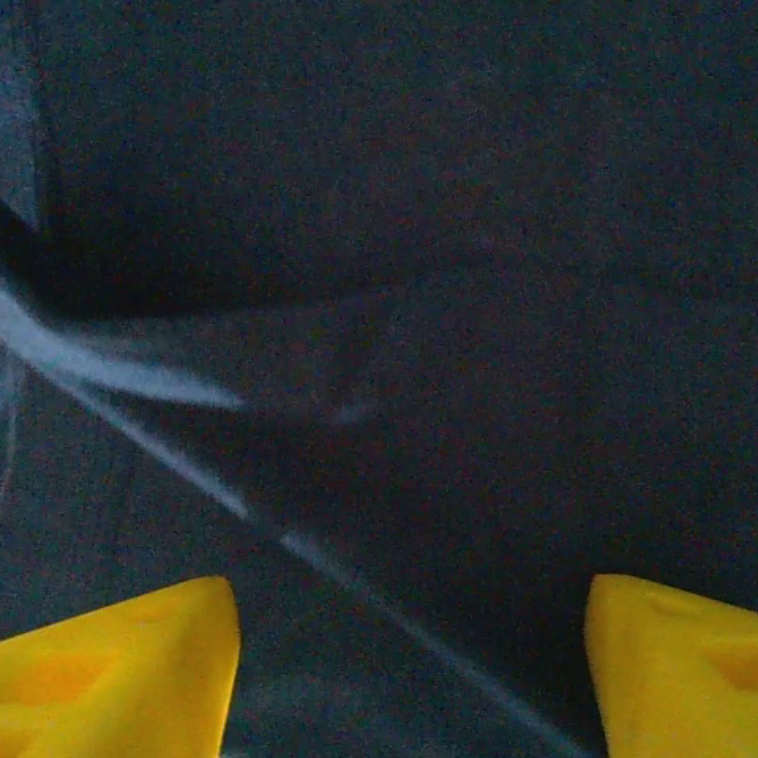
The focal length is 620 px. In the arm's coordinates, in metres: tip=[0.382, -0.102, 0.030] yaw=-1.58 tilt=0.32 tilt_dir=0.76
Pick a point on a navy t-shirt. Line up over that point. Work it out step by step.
Navy t-shirt: at (495, 316)
Spot straight below the gripper: (421, 583)
Error right in the image: about 0.012 m
Error up in the image: about 0.043 m
Image right, in the arm's axes = (cos(yaw), sin(yaw)) = (cos(-1.58), sin(-1.58)) = (-0.009, -1.000)
Image up, in the arm's axes = (-sin(yaw), cos(yaw)) = (1.000, -0.009)
Move = error right * image right + error up * image up = 0.012 * (-0.009, -1.000) + 0.043 * (1.000, -0.009) = (0.043, -0.012) m
Goal = tip + move = (0.382, -0.102) + (0.043, -0.012) = (0.425, -0.114) m
Length of the move = sqrt(0.043^2 + (-0.012)^2) = 0.045 m
Lined up before moving (within 0.02 m)? 0.045 >= 0.02, so no
